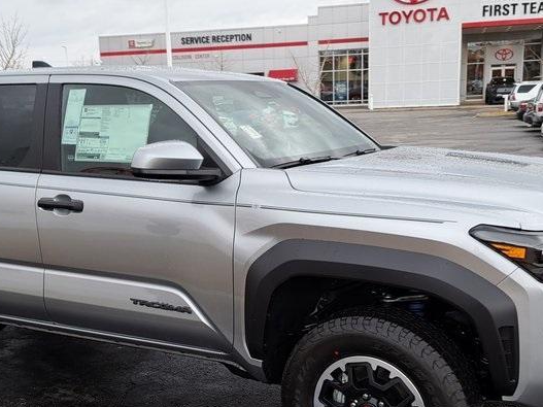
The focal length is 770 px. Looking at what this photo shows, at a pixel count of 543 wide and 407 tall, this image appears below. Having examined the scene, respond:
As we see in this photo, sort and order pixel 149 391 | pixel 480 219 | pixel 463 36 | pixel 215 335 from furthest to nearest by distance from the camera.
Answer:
pixel 463 36 → pixel 149 391 → pixel 215 335 → pixel 480 219

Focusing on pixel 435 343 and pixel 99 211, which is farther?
pixel 99 211

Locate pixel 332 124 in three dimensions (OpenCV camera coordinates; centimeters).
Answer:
(36, -47, 466)

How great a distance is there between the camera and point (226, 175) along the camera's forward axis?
3.52 m

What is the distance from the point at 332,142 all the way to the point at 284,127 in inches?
12.5

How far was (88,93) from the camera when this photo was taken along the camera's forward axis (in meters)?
4.06

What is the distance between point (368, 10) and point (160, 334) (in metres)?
53.7

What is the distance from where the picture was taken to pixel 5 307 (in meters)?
4.23

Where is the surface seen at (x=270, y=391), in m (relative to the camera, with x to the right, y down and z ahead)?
(-0.01, 1.17, 4.71)

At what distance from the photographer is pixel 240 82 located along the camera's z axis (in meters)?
4.41

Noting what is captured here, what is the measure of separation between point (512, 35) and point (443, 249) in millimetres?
56708

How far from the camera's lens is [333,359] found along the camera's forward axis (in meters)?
3.25

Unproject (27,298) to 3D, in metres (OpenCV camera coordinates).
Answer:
(-1.33, 0.52, 4.10)

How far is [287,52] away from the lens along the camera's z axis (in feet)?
196

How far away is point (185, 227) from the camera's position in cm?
355

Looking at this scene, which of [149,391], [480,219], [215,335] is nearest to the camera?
[480,219]

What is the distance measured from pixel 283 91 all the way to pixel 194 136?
119 cm

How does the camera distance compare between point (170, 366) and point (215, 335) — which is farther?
point (170, 366)

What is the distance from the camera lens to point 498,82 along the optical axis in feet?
185

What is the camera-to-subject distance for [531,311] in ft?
9.58

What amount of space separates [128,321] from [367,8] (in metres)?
55.2

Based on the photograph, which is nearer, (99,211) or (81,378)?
(99,211)

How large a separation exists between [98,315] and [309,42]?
56.5m
